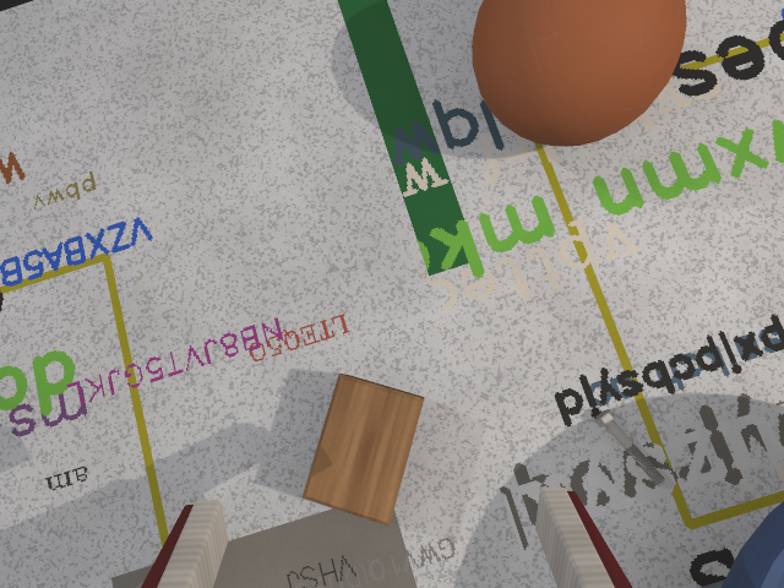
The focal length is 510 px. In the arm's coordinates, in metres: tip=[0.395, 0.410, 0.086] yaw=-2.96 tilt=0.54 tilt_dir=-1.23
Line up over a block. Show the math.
Block: at (364, 448)
Spot straight below the gripper: (399, 467)
Error right in the image ≈ -0.011 m
Error up in the image ≈ 0.006 m
Image right, in the arm's axes = (cos(yaw), sin(yaw)) = (cos(-2.96), sin(-2.96)) = (-0.984, -0.181)
Image up, in the arm's axes = (-sin(yaw), cos(yaw)) = (0.181, -0.984)
Move = error right × image right + error up × image up = -0.011 × (-0.984, -0.181) + 0.006 × (0.181, -0.984) = (0.012, -0.004) m
Goal = tip + move = (0.395, 0.410) + (0.012, -0.004) = (0.407, 0.406) m
Length of the move = √(0.012² + (-0.004)²) = 0.013 m
Lined up to begin with (within 0.02 m)? 0.013 < 0.02, so yes
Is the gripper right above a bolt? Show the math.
Bolt: at (629, 445)
Spot straight below the gripper: (399, 467)
Error right in the image ≈ 0.083 m
Error up in the image ≈ 0.003 m
Image right, in the arm's axes = (cos(yaw), sin(yaw)) = (cos(-2.96), sin(-2.96)) = (-0.984, -0.181)
Image up, in the arm's axes = (-sin(yaw), cos(yaw)) = (0.181, -0.984)
Move = error right × image right + error up × image up = 0.083 × (-0.984, -0.181) + 0.003 × (0.181, -0.984) = (-0.081, -0.018) m
Goal = tip + move = (0.395, 0.410) + (-0.081, -0.018) = (0.314, 0.392) m
Length of the move = √((-0.081)² + (-0.018)²) = 0.083 m
Lined up (within 0.02 m)? 0.083 ≥ 0.02, so no
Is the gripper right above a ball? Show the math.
Ball: at (575, 64)
Spot straight below the gripper: (399, 467)
Error right in the image ≈ 0.060 m
Error up in the image ≈ 0.121 m
Image right, in the arm's axes = (cos(yaw), sin(yaw)) = (cos(-2.96), sin(-2.96)) = (-0.984, -0.181)
Image up, in the arm's axes = (-sin(yaw), cos(yaw)) = (0.181, -0.984)
Move = error right × image right + error up × image up = 0.060 × (-0.984, -0.181) + 0.121 × (0.181, -0.984) = (-0.037, -0.130) m
Goal = tip + move = (0.395, 0.410) + (-0.037, -0.130) = (0.358, 0.280) m
Length of the move = √((-0.037)² + (-0.130)²) = 0.135 m
Lined up (within 0.02 m)? 0.135 ≥ 0.02, so no
